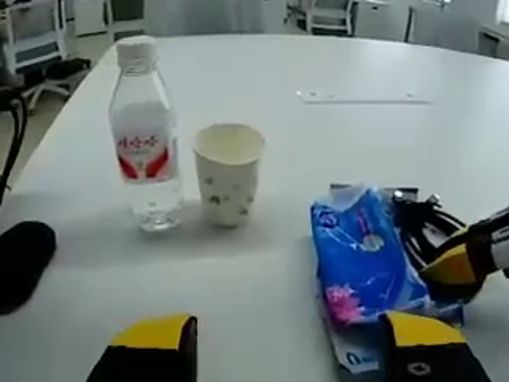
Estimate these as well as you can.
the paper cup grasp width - 52 mm
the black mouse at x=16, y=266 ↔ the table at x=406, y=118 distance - 604 mm
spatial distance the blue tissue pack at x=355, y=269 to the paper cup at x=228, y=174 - 126 mm
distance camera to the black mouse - 212 mm
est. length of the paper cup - 98 mm
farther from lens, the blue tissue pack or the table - the table
